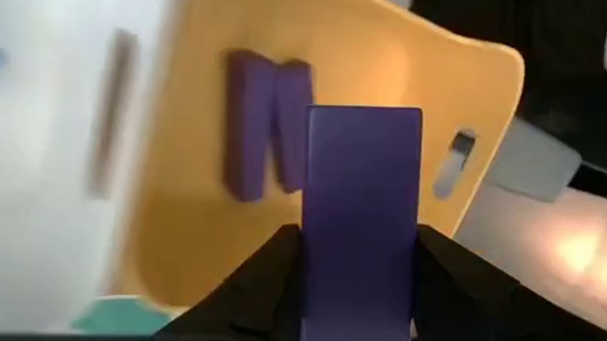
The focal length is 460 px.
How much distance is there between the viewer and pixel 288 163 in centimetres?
25.4

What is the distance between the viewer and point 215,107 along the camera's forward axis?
0.23 meters

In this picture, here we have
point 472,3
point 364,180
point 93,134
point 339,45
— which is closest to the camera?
point 364,180

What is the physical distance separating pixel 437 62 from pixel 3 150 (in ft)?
0.74

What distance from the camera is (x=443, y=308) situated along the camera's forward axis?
3.07 inches

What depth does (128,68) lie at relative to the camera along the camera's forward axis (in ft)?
0.41

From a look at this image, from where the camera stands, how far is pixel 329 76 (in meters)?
0.26

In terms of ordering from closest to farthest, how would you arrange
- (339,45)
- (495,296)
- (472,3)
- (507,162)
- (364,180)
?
1. (495,296)
2. (364,180)
3. (339,45)
4. (472,3)
5. (507,162)

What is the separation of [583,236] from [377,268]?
6.662 feet

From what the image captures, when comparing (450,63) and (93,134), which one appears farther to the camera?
(450,63)

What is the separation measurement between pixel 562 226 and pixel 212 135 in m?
1.77

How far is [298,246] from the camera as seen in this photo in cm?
9.2

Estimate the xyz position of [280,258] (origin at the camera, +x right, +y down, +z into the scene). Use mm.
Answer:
(-4, 16, 84)

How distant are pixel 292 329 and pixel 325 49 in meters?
0.20

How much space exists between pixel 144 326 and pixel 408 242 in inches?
7.80

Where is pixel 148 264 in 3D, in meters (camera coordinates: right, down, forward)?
(-0.059, 0.036, 0.172)

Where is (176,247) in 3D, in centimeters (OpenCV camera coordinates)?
(-5.6, 3.4, 19.9)

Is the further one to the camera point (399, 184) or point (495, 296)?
point (399, 184)

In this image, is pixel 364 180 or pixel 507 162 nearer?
pixel 364 180

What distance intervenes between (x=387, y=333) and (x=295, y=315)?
0.02 meters

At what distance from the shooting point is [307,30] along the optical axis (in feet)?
0.79

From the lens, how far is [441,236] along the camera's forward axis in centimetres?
9.5

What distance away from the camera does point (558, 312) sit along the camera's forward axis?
0.215 ft
